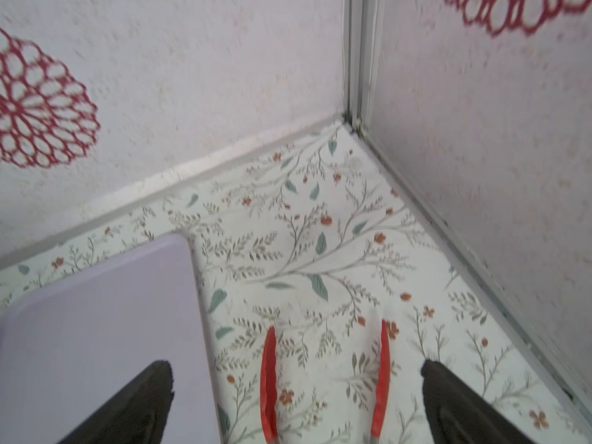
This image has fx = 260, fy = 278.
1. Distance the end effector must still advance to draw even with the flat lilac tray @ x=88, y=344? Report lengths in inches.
6.6 inches.
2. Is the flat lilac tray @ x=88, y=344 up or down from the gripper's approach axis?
Down.
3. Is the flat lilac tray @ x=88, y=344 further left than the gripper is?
Yes.
